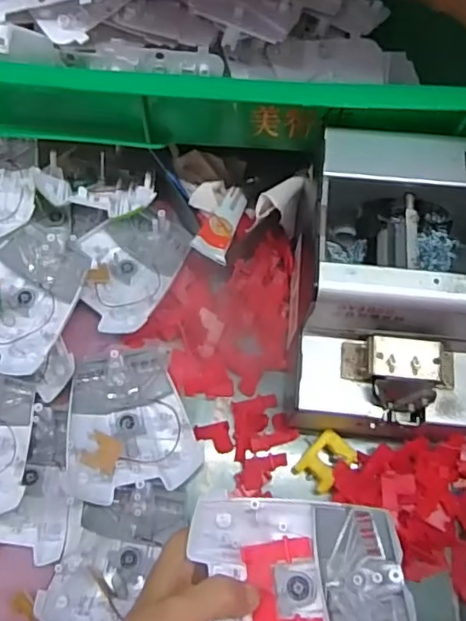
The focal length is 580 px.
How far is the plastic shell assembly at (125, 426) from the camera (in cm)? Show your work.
Edge pixels: (111, 351), (111, 504)
True size ≈ 11.8 cm
Size in the image = 504 - 351 = 153 px
Depth = focal length · true size / size in the image = 580 · 11.8 / 153 = 44.7 cm
